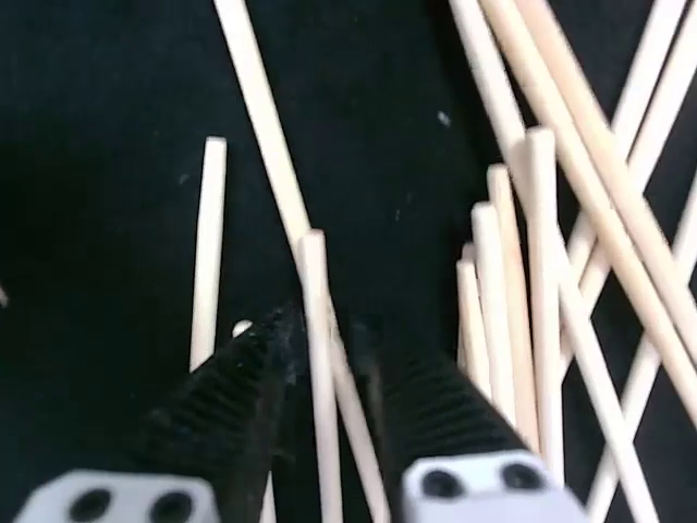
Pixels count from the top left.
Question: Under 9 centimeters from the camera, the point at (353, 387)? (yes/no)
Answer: no

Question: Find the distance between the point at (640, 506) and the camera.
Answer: roughly 13.7 centimeters

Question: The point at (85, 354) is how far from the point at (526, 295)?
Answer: roughly 11.7 centimeters

